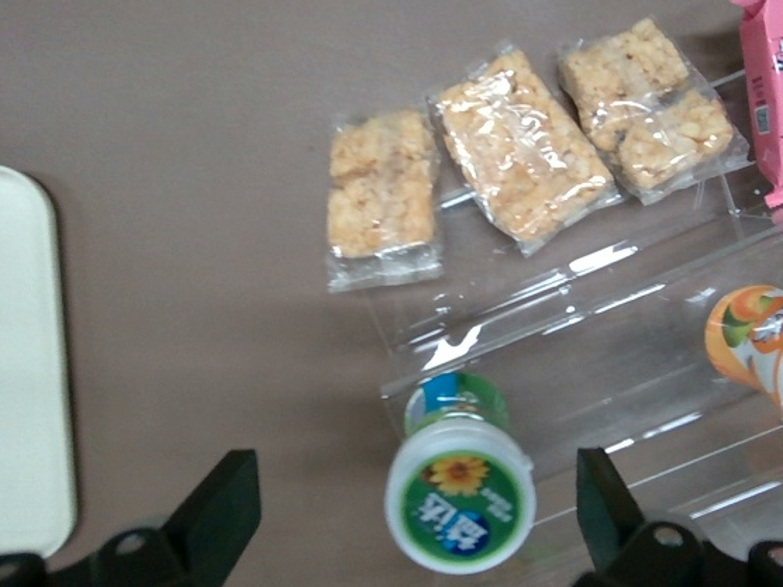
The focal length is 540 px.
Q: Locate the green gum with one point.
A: x=458, y=494
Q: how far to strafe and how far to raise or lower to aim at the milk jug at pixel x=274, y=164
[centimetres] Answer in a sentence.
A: I'd need a view that shows the milk jug, and this one doesn't.
